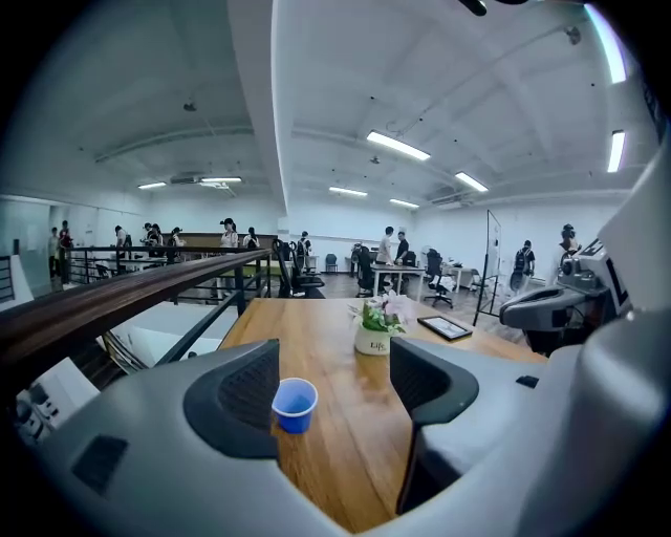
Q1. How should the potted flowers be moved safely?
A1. Grip the white pot low and keep it upright, without squeezing the flowers or leaves.

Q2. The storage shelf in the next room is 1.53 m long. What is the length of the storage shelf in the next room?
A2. The storage shelf in the next room is 1.53 m long.

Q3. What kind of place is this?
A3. A large, open indoor workspace.

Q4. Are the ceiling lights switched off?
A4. No, they are on.

Q5. Looking at this photo, is the blue cup near (x=295, y=403) farther from the camera than point (x=403, y=350)?
A5. Yes

